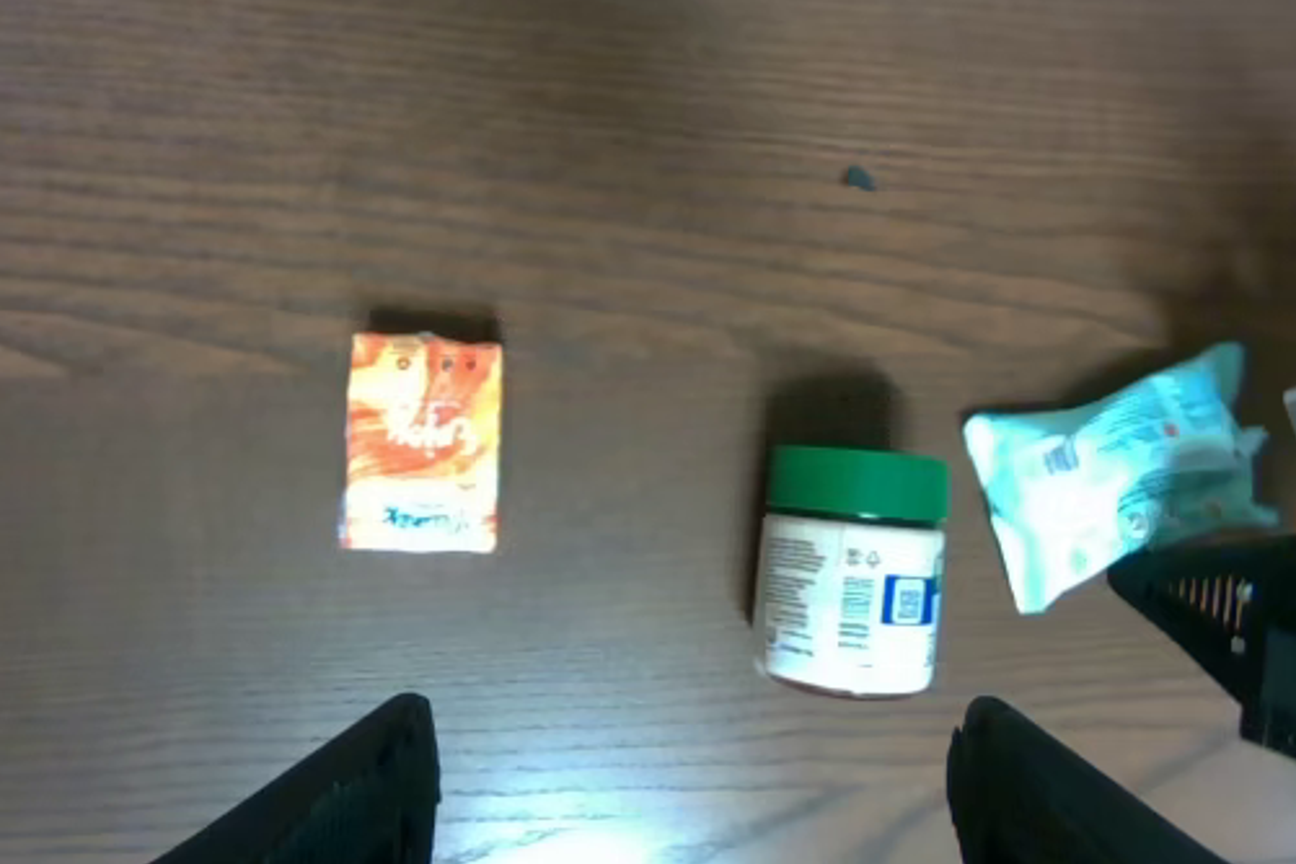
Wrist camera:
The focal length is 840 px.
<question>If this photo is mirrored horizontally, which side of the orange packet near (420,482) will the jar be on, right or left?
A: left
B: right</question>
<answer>A</answer>
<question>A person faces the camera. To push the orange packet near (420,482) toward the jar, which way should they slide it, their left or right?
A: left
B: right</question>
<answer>A</answer>
